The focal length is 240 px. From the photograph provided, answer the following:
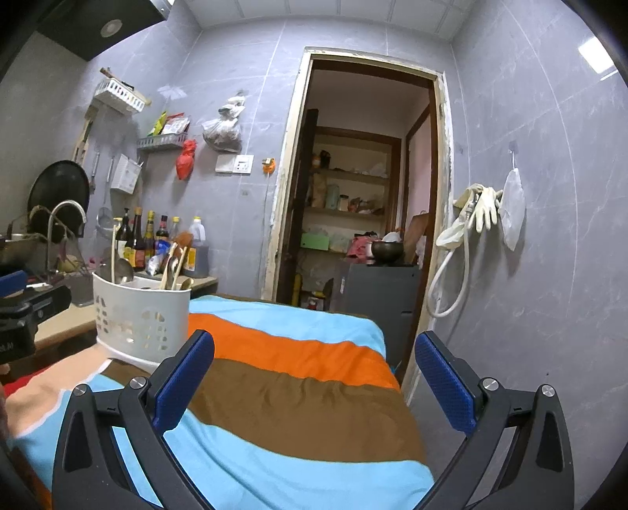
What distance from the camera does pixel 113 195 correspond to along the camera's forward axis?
0.794 metres

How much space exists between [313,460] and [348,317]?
0.456 meters

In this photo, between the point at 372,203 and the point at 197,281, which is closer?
the point at 197,281

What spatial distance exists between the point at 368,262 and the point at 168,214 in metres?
1.303

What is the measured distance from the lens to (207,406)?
22.6 centimetres

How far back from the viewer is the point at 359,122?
2.077 m

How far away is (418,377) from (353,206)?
167.4 centimetres

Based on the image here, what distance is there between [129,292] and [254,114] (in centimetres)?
100.0

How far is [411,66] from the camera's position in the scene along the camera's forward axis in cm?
87.8

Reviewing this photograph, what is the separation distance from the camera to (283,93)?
92.7 centimetres

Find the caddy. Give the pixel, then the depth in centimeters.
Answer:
(141, 318), 25.2 centimeters

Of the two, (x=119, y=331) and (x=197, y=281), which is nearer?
(x=119, y=331)

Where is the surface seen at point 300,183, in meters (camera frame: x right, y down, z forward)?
(-0.086, -0.599, 1.776)

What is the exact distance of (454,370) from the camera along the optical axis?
0.073m

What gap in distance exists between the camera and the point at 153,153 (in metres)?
0.974

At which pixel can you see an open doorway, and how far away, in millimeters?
(361, 188), 2270 millimeters

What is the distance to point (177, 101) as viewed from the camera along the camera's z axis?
0.949m

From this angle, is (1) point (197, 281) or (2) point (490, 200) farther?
(1) point (197, 281)

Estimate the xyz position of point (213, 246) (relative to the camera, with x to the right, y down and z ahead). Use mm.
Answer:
(-428, -68, 990)
